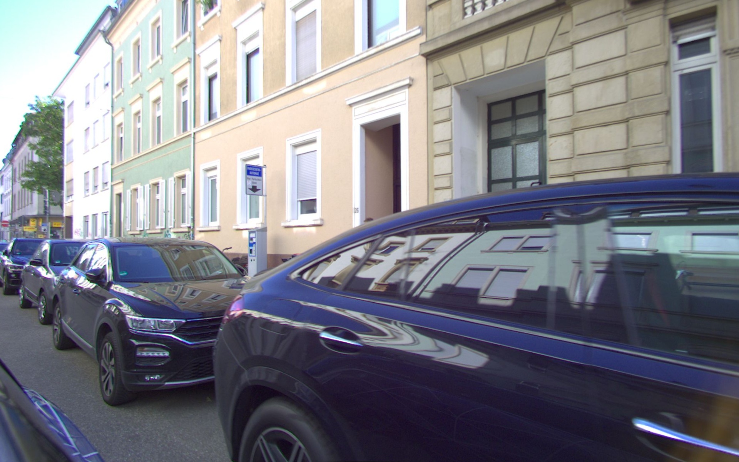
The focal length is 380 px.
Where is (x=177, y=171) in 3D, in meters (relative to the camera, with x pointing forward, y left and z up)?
(14.18, 6.87, 2.09)

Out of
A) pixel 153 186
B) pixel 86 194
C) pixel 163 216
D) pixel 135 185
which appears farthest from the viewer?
pixel 86 194

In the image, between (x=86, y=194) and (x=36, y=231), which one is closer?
(x=86, y=194)

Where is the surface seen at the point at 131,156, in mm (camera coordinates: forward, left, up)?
(17844, 10801, 3323)

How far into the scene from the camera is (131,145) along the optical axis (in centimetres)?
1783

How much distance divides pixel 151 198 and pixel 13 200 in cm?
4882

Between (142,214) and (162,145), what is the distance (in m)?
3.47

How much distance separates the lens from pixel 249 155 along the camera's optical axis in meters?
10.9

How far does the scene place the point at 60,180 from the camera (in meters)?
29.5

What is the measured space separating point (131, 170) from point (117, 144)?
10.1ft

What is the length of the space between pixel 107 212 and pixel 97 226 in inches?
95.5

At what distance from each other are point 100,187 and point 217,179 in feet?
44.5

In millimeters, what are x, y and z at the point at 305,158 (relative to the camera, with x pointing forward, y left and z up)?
(9521, 1452, 1721)

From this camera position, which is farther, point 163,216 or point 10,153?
point 10,153

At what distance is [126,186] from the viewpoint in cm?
1824

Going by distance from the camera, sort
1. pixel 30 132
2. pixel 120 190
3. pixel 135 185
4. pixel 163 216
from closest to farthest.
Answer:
pixel 163 216
pixel 135 185
pixel 120 190
pixel 30 132

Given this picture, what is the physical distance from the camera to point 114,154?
64.3 ft

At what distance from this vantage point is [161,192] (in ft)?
49.8

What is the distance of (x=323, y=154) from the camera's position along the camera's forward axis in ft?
28.8

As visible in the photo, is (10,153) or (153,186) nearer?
(153,186)

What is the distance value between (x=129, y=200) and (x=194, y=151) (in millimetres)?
6802

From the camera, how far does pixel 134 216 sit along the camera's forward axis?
58.4 feet

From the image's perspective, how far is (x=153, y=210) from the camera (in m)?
16.2
